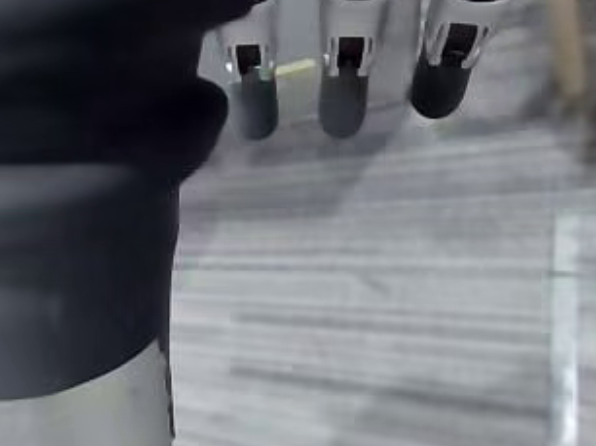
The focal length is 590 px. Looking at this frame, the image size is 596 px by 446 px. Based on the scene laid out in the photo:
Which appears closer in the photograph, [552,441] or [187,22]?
[187,22]

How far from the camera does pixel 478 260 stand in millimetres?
643

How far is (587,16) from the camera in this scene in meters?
0.648

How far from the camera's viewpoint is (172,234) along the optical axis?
70 millimetres

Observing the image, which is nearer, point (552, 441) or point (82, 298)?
point (82, 298)

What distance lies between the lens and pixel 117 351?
0.065m

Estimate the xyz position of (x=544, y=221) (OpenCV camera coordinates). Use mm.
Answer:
(256, -1, 621)

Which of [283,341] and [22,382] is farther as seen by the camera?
[283,341]

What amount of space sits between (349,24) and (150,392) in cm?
12.4

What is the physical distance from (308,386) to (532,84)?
426 millimetres

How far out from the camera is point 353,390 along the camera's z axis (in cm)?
67.3

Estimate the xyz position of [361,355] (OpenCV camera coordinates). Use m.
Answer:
(0.074, 0.155, 0.679)

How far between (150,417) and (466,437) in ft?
1.989

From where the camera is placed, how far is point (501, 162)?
0.655m

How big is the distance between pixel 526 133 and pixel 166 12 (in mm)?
656

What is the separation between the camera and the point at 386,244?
69.6 cm

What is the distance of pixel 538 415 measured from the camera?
22.99 inches

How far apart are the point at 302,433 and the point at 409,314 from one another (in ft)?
0.635

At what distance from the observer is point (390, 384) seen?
656 mm

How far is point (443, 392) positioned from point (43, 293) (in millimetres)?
628

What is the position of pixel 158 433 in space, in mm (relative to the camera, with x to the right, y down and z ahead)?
(-18, 27, 73)
